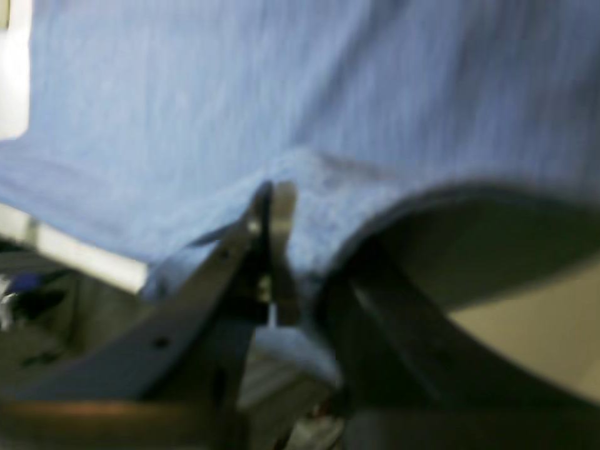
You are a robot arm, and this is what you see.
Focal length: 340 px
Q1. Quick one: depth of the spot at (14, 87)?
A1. It's about 19.5 inches away.

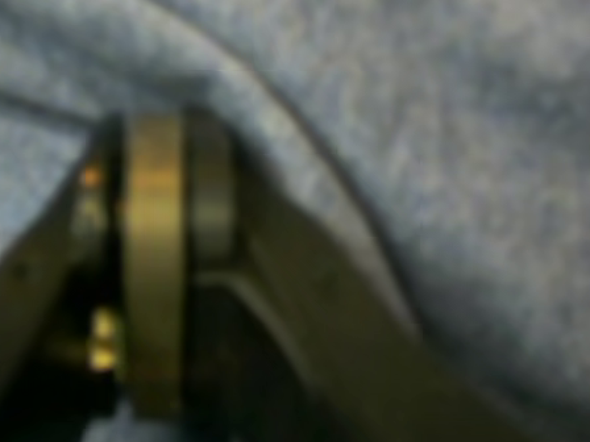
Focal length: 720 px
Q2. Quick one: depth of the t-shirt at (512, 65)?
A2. It's about 4.2 inches away.

